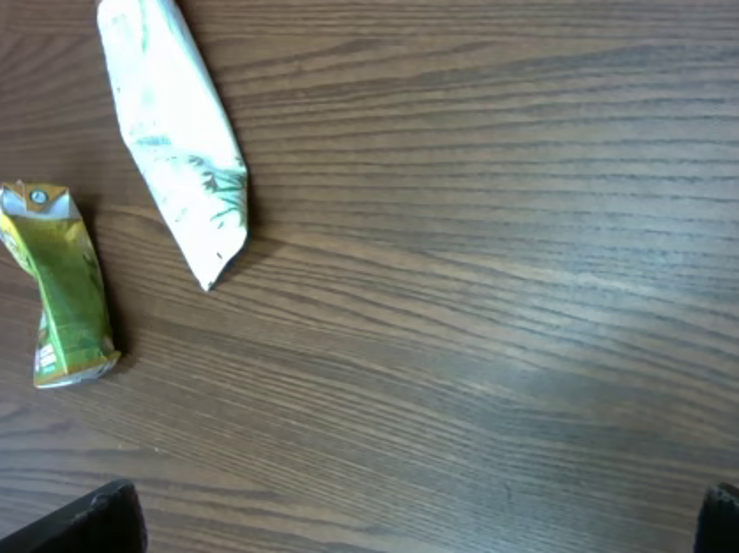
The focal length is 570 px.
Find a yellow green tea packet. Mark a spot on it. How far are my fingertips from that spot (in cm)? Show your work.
Where the fingertips would meet: pixel (415, 513), depth: about 9.5 cm
Yellow green tea packet: pixel (39, 226), depth: about 37.1 cm
Forward = object depth - fingertip depth = 37.1 - 9.5 = 27.6 cm
Right of the fingertips: about -24.6 cm
Down from the fingertips: about -8.6 cm
Straight-line distance = sqrt(forward^2 + right^2 + down^2) = sqrt(27.6^2 + (-24.6)^2 + (-8.6)^2) = 38.0 cm
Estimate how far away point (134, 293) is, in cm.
40.1
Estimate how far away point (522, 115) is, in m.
0.31
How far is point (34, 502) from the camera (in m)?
0.43
